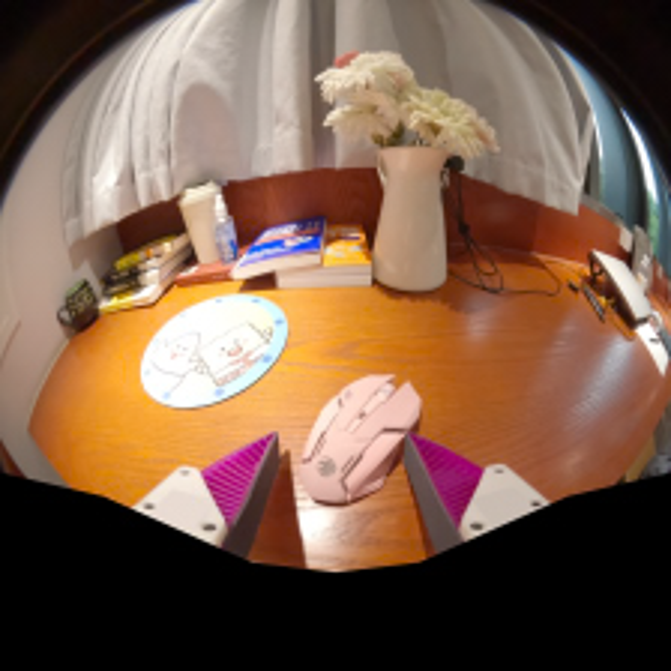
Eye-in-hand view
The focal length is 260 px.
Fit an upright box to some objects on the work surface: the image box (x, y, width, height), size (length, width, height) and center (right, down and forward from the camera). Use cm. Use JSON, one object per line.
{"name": "pink computer mouse", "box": [297, 374, 125, 129], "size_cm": [11.4, 6.2, 4.0], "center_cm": [2.1, 7.8, 18.7]}

